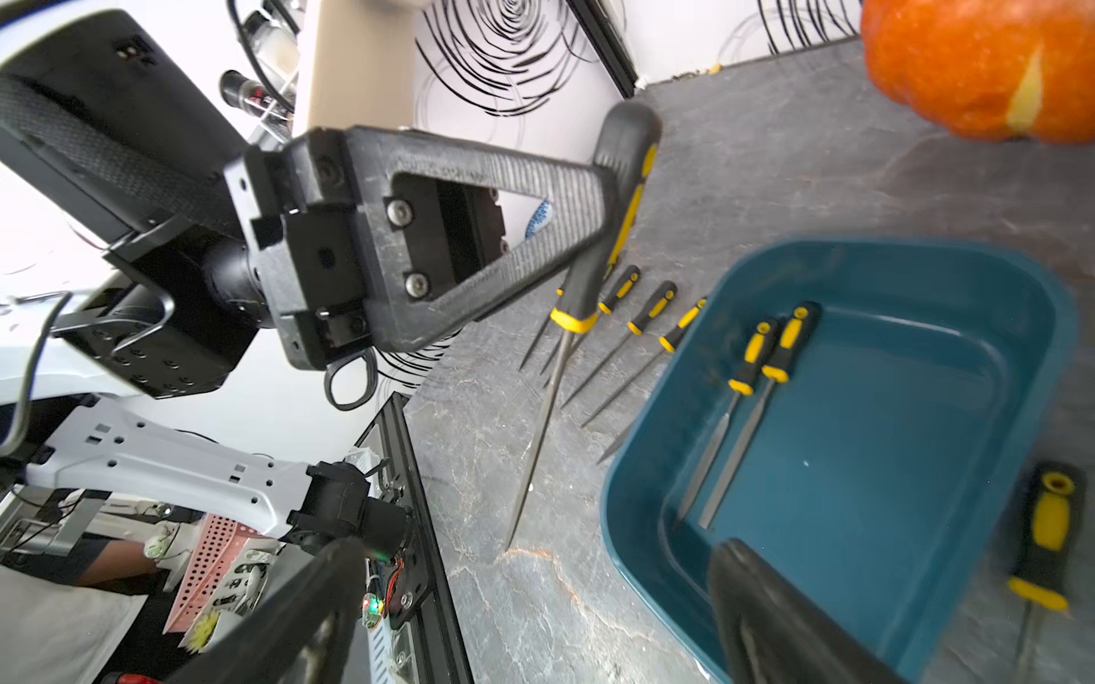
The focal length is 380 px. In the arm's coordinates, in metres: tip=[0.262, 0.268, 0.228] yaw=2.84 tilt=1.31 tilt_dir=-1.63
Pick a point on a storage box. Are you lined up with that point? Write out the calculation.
Storage box: pixel (888, 475)
Going straight down, the gripper lands at: (795, 656)
Offset right in the picture ≈ 0.082 m
Offset up in the picture ≈ 0.073 m
Picture right, in the arm's axes = (cos(yaw), sin(yaw)) = (cos(2.84), sin(2.84)) = (-0.955, 0.297)
Picture up, in the arm's axes = (-sin(yaw), cos(yaw)) = (-0.297, -0.955)
Move = offset right × picture right + offset up × picture up = 0.082 × (-0.955, 0.297) + 0.073 × (-0.297, -0.955) = (-0.100, -0.045) m
Target = tip + move = (0.262, 0.268) + (-0.100, -0.045) = (0.162, 0.223) m
Distance to move = √((-0.100)² + (-0.045)²) = 0.110 m
Lined up (within 0.02 m)? 0.110 ≥ 0.02, so no
